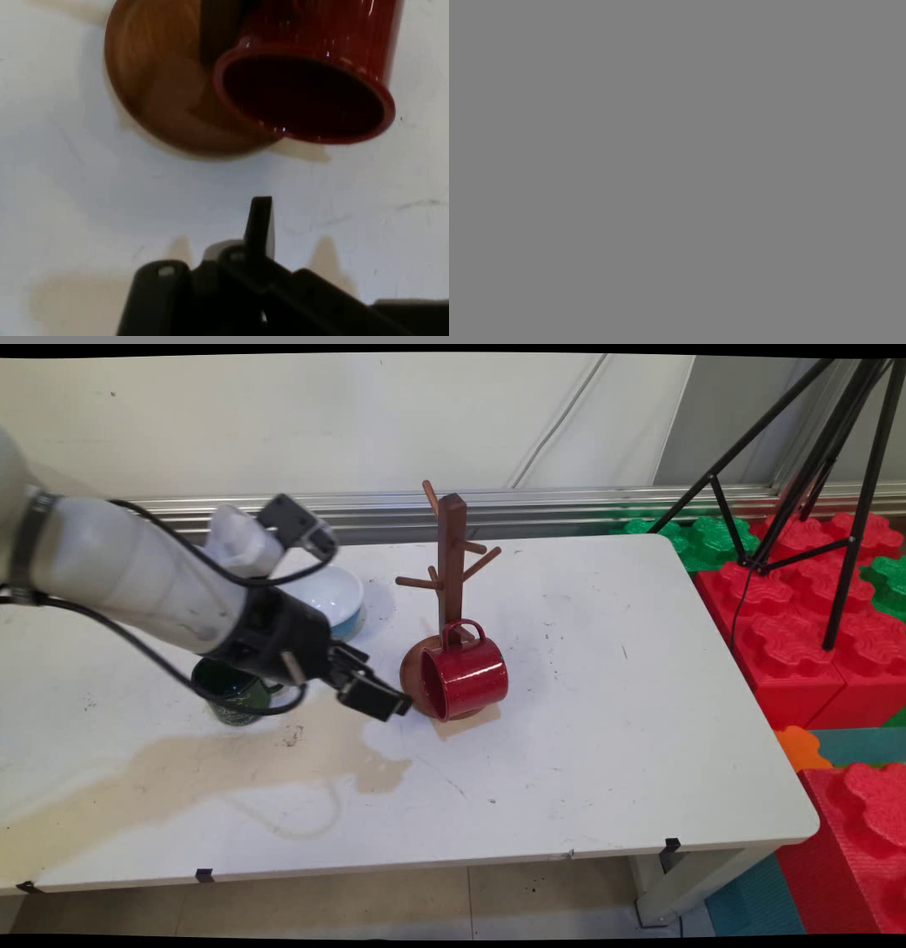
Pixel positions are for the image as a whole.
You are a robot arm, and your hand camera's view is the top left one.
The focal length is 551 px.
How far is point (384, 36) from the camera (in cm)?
28.0
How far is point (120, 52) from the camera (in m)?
0.36
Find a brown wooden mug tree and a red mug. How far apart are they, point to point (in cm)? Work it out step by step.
Brown wooden mug tree: pixel (174, 72), depth ≈ 36.6 cm
Red mug: pixel (315, 53), depth ≈ 25.6 cm
Offset in the image plane ≈ 8.9 cm
Depth offset = 36.6 − 25.6 = 11.0 cm
Straight-line distance = √(offset in the image plane² + depth offset²) = √(8.9² + 11.0²) = 14.1 cm
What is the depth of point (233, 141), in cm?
35.8
